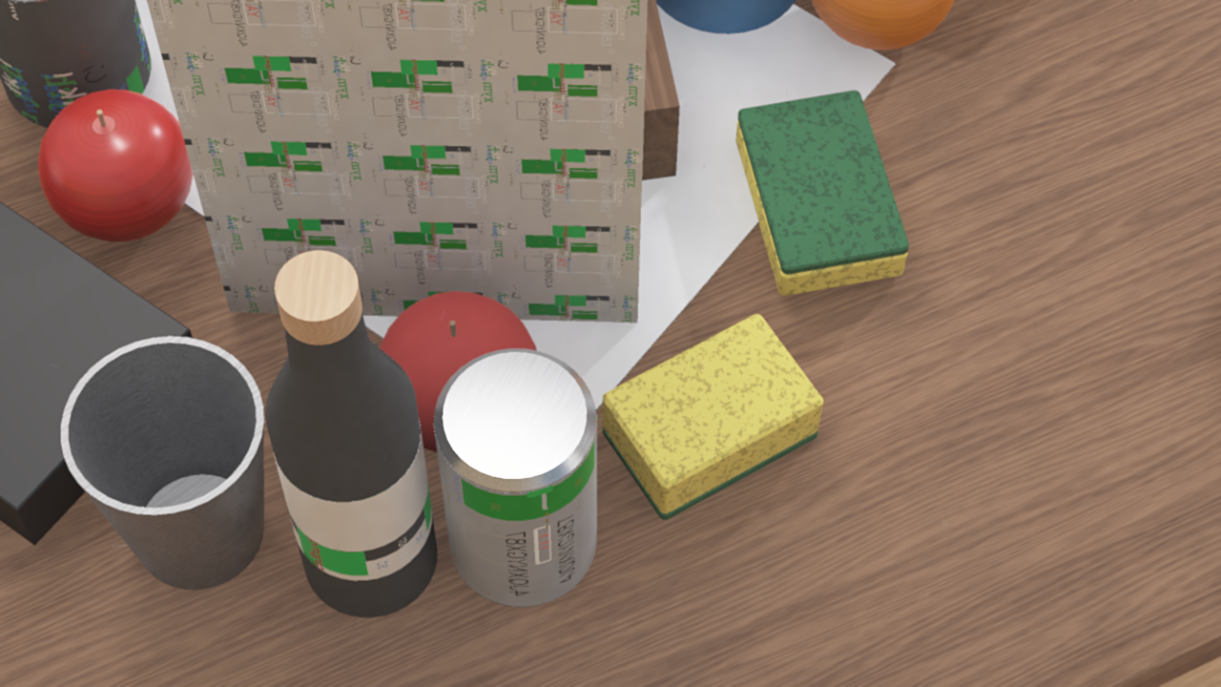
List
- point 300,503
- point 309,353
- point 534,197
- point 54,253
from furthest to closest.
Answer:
1. point 54,253
2. point 534,197
3. point 300,503
4. point 309,353

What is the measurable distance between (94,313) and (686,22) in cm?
33.8

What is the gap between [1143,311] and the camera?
3.602 feet

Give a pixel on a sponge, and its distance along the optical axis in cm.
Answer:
(711, 416), 102.8 cm

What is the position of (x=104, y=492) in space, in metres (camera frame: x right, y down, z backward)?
(-0.217, 0.064, -0.984)

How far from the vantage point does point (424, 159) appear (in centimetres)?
97.8

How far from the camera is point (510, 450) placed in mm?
921

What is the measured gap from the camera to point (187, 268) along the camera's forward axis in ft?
3.633

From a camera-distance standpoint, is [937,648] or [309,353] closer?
[309,353]

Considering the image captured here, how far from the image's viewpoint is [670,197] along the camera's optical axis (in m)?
1.127

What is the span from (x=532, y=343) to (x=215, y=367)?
145 mm

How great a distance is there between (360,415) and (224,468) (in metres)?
0.179

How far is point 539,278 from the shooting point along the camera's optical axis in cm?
105.8

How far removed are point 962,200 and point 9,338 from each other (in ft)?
1.506

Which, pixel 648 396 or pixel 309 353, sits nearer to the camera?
pixel 309 353

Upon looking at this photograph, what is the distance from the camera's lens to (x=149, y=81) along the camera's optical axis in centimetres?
116.1

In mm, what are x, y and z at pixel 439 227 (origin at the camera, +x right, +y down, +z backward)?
(-76, -52, -1024)

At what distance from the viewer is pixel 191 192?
3.700ft
